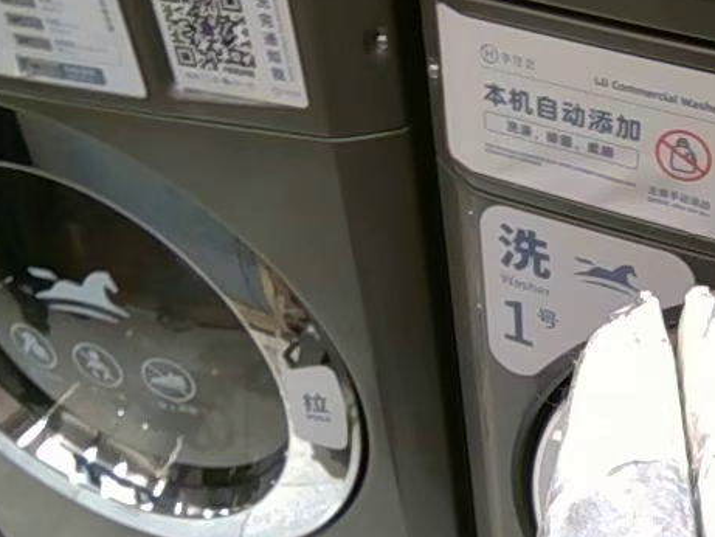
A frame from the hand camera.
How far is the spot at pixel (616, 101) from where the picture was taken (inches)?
approx. 21.7 inches
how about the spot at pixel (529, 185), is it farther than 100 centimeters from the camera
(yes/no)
no
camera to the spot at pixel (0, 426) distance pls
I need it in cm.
approx. 117.4 centimeters
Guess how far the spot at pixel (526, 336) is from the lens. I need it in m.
approx. 0.708 meters
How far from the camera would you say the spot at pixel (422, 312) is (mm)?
approx. 825 millimeters
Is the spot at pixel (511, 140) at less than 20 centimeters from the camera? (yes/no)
no
